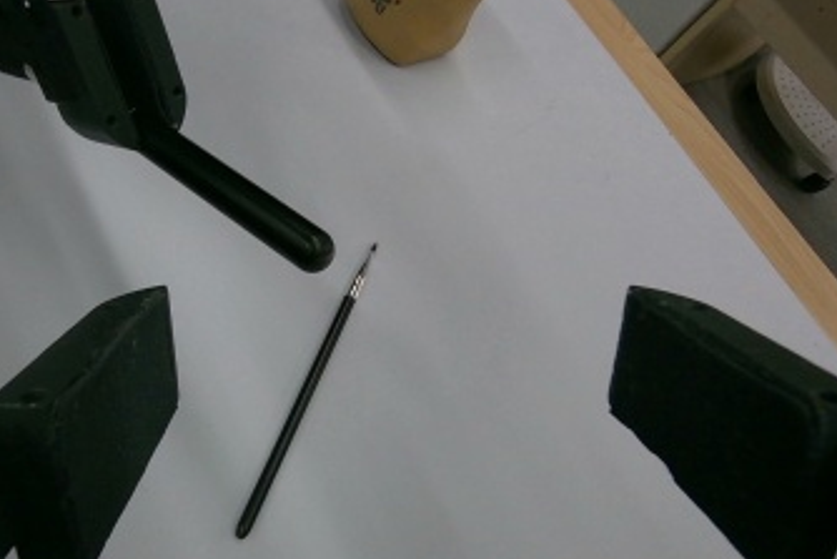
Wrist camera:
If you pull the thick handle toward the centre of the photo, on which side of it are you, right or left?
Right.
If the thick handle is the target, which direction of camera turn would worsen the aim, left or right?
Right.
Reading the picture as a north-up map, is the thick handle further south than the tan cup?
Yes.
Rotating the picture 90 degrees counterclockwise, which would sit farther left, the thick handle or the tan cup?
The tan cup.
